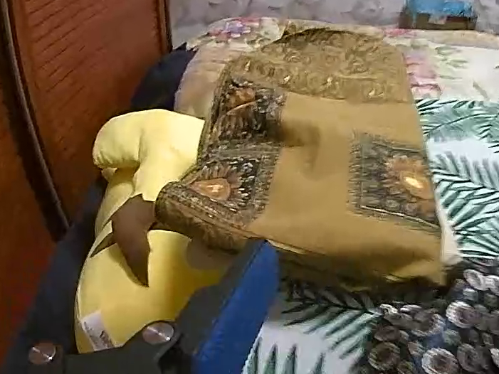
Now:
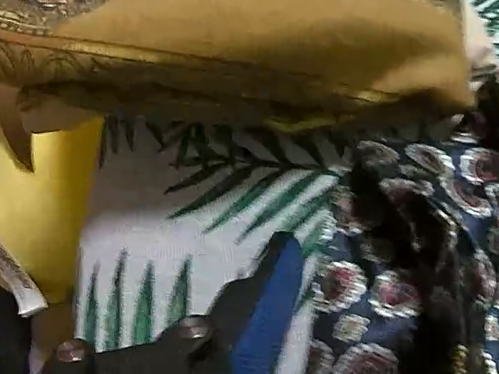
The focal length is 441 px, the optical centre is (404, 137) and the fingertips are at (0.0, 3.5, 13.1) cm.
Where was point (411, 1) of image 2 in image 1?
[414, 233]
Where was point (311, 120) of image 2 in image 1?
[360, 286]
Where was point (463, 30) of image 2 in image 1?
[441, 247]
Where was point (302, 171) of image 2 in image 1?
[354, 310]
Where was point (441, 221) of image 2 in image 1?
[414, 357]
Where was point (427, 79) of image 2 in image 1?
[420, 272]
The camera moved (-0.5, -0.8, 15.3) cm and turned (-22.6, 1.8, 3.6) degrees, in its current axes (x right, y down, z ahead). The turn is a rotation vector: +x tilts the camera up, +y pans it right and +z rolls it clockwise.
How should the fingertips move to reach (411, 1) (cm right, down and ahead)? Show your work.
Same point in image 1: (414, 233)
Lens distortion: too large to triangulate
Depth ~ 13.6 cm
Right of the camera = (x - centre x) * depth / focal length = (411 - 404) * 13.6 / 441 = 0.2 cm
Down from the camera = (y - centre y) * depth / focal length = (1 - 137) * 13.6 / 441 = -4.2 cm
From the fingertips = (right, down, depth) - fingertips = (0.2, -4.2, 13.6) - (0.0, 3.5, 13.1) = (0.2, -7.7, 0.5) cm
Between the fingers? no
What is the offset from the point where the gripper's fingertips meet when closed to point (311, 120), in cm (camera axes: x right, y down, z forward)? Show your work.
Same point in image 1: (360, 286)
Lens distortion: too large to triangulate
Depth ~ 14.0 cm
Right of the camera = (x - centre x) * depth / focal length = (311 - 404) * 14.0 / 441 = -3.0 cm
Down from the camera = (y - centre y) * depth / focal length = (120 - 137) * 14.0 / 441 = -0.5 cm
From the fingertips = (right, down, depth) - fingertips = (-3.0, -0.5, 14.0) - (0.0, 3.5, 13.1) = (-3.0, -4.0, 0.9) cm
Between the fingers? no
